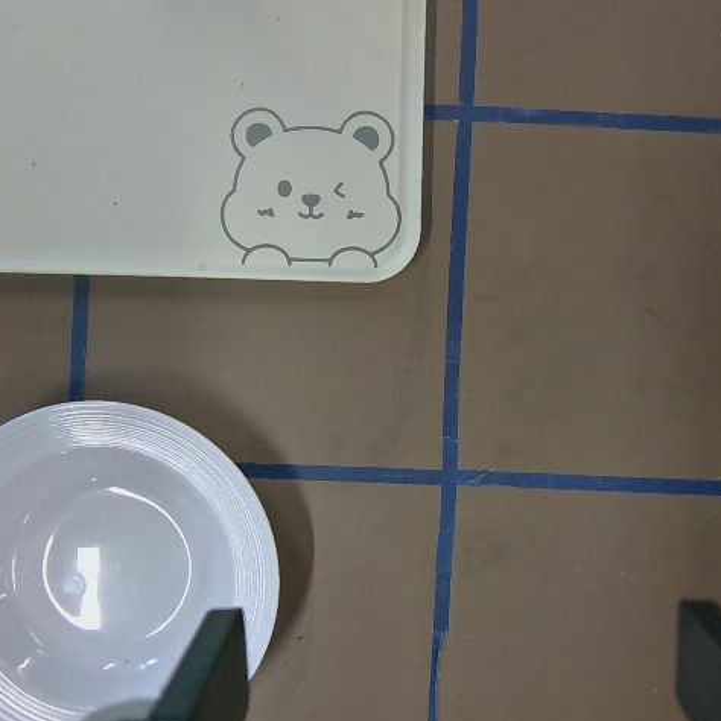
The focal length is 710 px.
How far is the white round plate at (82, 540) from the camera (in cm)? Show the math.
Real size ~ 19.7 cm
Edge pixels: (44, 408), (131, 701)
Size in the image = sqrt((131 - 44)**2 + (701 - 408)**2) = 306 px
Distance = focal length * real size / size in the image = 710 * 19.7 / 306 = 45.7 cm
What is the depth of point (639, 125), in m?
0.467
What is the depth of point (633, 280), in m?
0.469
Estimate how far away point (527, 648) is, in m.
0.473
